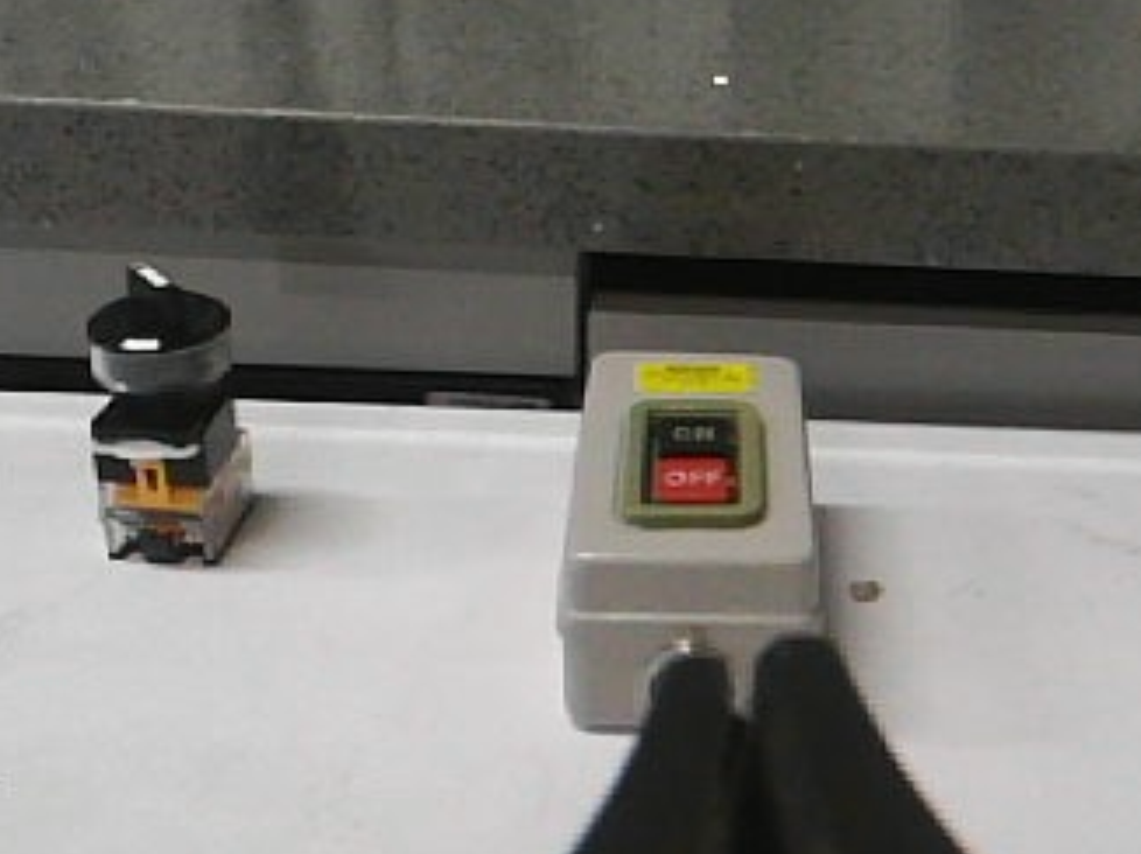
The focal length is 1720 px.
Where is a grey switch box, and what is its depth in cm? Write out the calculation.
Location: (694, 509)
Edge pixels: (568, 542), (813, 542)
Size in the image = 813 - 568 = 245 px
Actual size ≈ 5.5 cm
Distance from the camera = focal length * actual size / size in the image = 1720 * 5.5 / 245 = 38.6 cm
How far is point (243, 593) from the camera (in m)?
0.445
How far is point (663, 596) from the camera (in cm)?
38.2
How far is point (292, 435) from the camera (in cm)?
52.0
